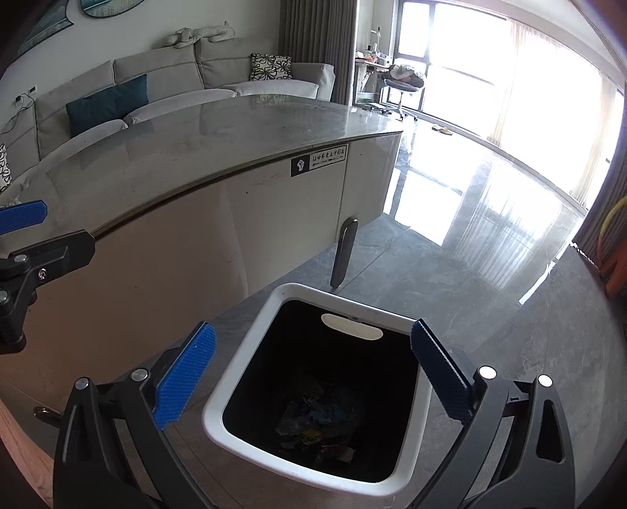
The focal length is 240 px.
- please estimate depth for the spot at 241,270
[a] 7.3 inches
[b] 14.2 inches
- [b]
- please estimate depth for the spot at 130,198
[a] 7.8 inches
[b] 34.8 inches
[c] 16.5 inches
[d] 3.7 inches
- [a]
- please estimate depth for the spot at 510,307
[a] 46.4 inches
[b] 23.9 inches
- [b]
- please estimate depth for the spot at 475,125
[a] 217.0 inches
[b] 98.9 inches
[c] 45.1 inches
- [b]
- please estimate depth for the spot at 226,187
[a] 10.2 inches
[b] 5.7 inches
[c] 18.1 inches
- [a]
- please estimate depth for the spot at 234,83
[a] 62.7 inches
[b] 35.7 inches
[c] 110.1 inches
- [a]
